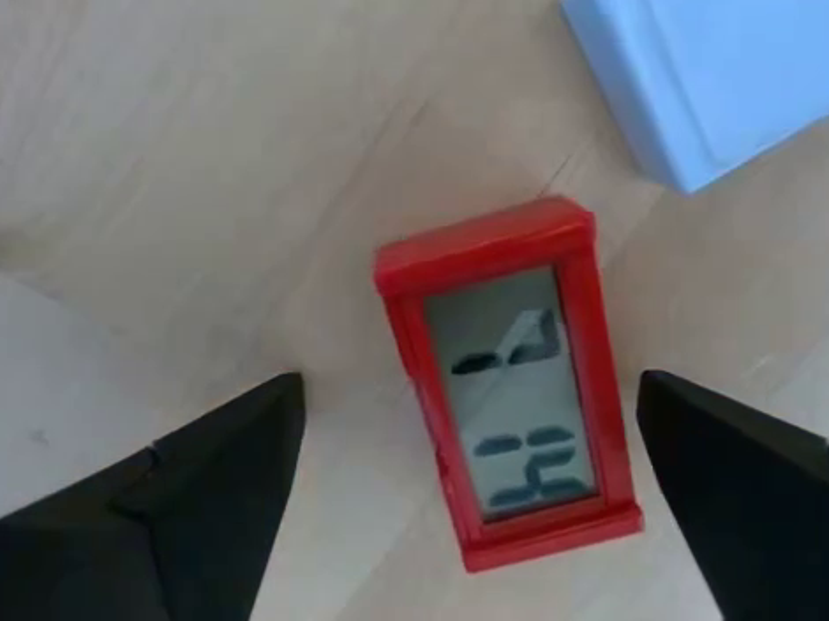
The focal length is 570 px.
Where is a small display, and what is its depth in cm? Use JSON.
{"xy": [494, 320], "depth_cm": 8.6}
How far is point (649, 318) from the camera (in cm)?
10.3
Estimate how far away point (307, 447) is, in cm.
10.7
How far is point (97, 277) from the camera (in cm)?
9.3
